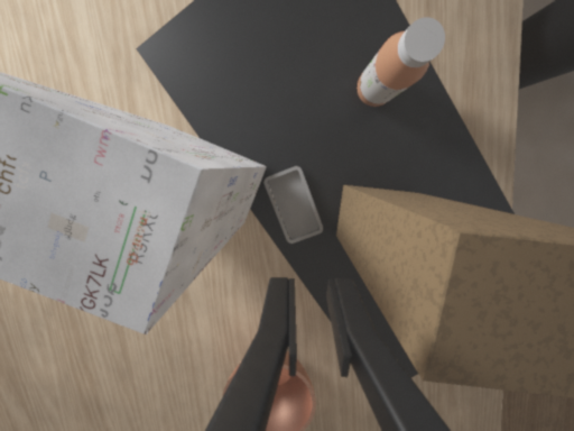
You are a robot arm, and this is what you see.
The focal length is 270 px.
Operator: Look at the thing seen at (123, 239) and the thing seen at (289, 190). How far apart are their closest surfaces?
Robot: 0.5 centimetres
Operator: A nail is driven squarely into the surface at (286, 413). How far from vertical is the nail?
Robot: 70 degrees
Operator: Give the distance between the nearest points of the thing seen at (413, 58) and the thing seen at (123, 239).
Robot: 14.0 centimetres
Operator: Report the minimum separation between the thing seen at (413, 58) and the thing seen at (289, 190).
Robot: 10.8 centimetres
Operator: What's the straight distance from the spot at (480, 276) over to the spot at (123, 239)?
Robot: 14.4 centimetres
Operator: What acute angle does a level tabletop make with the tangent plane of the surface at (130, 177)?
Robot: 0 degrees
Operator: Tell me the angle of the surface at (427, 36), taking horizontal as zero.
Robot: 0 degrees
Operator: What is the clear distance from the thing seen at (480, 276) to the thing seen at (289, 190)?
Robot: 2.0 centimetres
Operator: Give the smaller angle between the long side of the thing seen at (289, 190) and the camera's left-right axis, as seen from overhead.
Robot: 69 degrees
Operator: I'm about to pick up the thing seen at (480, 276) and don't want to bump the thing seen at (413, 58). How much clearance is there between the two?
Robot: 9.7 centimetres
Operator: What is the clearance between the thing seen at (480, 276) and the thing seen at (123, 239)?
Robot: 10.1 centimetres
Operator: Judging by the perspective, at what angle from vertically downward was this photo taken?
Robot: 11 degrees
